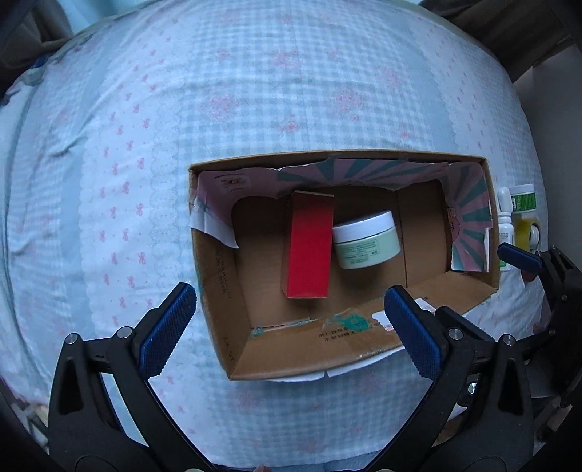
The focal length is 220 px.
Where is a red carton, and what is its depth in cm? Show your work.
Position in the image: (309, 247)
Endpoints: (306, 298), (313, 192)
Size in the image = sqrt((313 - 306)**2 + (298 - 192)**2) = 106 px
Actual size ~ 10.2 cm
Depth = focal length * actual size / size in the image = 220 * 10.2 / 106 = 21.2 cm
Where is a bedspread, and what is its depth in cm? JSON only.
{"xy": [255, 91], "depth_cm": 25.0}
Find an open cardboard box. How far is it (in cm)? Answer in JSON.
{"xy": [255, 349], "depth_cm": 18.3}
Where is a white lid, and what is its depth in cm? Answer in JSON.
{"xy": [363, 227], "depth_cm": 19.3}
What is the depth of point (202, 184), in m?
0.16
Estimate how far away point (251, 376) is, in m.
0.14
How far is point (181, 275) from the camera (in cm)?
23.1
